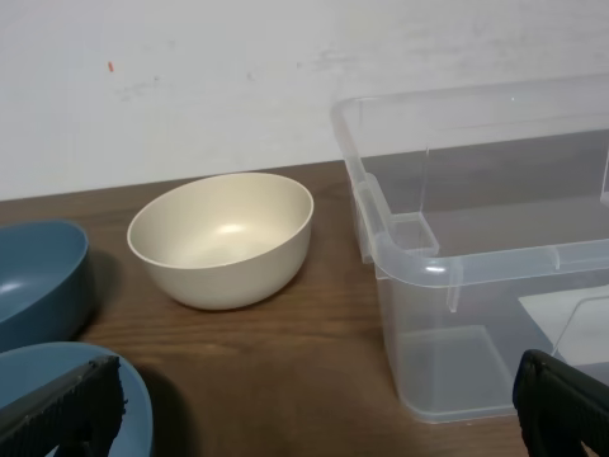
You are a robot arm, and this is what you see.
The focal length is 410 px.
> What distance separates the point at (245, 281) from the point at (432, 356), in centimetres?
Approx. 16 cm
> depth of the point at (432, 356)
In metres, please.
Approx. 0.21 m
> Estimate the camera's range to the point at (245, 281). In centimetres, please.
Approx. 32 cm
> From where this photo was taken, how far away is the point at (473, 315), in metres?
Approx. 0.19 m
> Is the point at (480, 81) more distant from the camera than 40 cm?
Yes
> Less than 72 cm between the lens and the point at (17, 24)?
Yes
